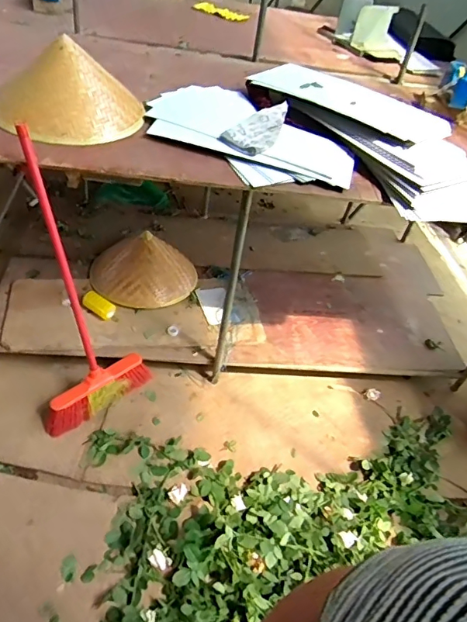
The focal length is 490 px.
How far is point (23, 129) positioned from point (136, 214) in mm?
1105

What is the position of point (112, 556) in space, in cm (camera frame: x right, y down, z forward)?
(-32.2, 65.2, 129.7)

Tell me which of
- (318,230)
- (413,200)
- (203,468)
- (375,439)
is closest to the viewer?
(413,200)

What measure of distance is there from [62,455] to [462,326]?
162.8cm

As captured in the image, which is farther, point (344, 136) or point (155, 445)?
point (155, 445)

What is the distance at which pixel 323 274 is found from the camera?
2045 mm

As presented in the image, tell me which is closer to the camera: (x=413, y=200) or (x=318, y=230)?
(x=413, y=200)

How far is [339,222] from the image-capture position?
8.387 feet

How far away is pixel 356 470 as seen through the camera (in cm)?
155.5

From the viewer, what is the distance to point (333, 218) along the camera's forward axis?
2561 mm

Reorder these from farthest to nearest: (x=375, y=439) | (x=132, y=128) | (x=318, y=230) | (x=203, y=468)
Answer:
(x=318, y=230), (x=375, y=439), (x=203, y=468), (x=132, y=128)

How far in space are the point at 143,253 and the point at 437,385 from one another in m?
1.17

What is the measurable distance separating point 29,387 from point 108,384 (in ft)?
0.89

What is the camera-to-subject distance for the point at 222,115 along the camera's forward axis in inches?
55.62

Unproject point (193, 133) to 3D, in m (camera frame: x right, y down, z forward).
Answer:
(-0.105, -0.467, 1.287)

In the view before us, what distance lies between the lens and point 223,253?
2194 mm

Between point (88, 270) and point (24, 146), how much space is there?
826mm

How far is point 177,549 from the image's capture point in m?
1.31

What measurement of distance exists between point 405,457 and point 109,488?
3.057 ft

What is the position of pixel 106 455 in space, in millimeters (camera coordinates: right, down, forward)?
(-387, 441, 1488)

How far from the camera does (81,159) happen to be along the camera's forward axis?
1.18 meters

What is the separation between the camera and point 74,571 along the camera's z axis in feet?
4.15

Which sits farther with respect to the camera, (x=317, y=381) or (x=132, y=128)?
(x=317, y=381)
